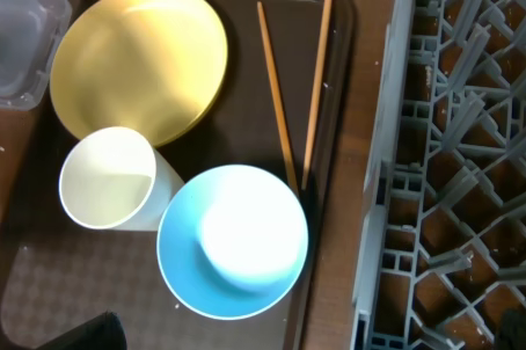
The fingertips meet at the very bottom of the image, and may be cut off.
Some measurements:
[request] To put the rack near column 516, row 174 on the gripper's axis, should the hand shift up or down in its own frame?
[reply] down
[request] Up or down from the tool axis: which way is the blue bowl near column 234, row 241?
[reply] down
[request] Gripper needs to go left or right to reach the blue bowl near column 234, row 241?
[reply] left
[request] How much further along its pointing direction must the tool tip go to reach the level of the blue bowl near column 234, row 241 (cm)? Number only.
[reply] 22
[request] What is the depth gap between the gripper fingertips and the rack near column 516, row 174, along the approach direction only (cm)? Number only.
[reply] 23
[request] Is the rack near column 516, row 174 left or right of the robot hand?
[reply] right
